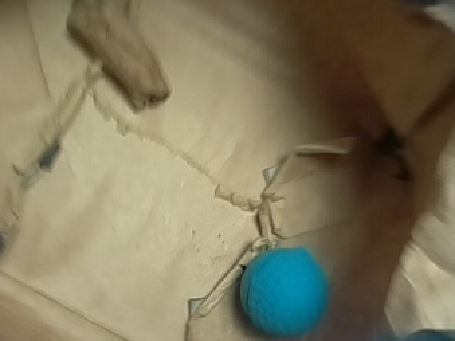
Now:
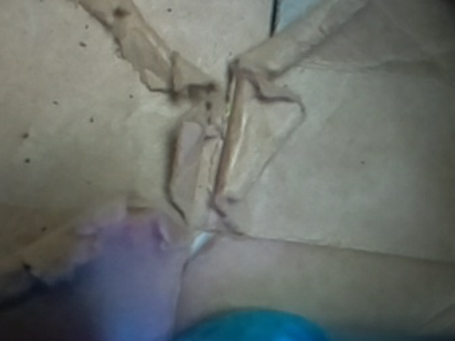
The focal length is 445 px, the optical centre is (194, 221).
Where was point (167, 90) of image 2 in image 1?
[249, 209]
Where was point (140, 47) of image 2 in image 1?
[238, 201]
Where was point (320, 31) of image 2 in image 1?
[280, 178]
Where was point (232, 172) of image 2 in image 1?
[275, 222]
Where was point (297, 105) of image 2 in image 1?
[283, 198]
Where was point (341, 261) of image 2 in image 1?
[313, 235]
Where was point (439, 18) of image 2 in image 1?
[310, 157]
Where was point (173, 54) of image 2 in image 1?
[247, 199]
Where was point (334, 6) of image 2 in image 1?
[281, 168]
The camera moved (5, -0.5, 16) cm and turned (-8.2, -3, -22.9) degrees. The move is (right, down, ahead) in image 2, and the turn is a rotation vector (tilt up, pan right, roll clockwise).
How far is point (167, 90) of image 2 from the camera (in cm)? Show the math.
Same point in image 1: (249, 209)
Lens distortion: small
Without the rotation = (249, 209) rotated by (8.2, 3, 22.9) degrees = (286, 174)
Parallax in x = 286 − 167 = 119 px
Pixels from centre = 286 − 194 = 92 px
Depth = (focal length × move right − pixels from centre × move ahead) ÷ parallax = (445 × 5 − 92 × 16) ÷ 119 = (2225 − 1472) ÷ 119 = 753 ÷ 119 = 6.3 cm
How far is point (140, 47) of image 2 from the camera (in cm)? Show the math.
Same point in image 1: (238, 201)
Lens distortion: small
Without the rotation = (238, 201) rotated by (8.2, 3, 22.9) degrees = (279, 162)
Parallax in x = 279 − 140 = 139 px
Pixels from centre = 279 − 194 = 85 px
Depth = (focal length × move right − pixels from centre × move ahead) ÷ parallax = (445 × 5 − 85 × 16) ÷ 139 = (2225 − 1360) ÷ 139 = 865 ÷ 139 = 6.2 cm
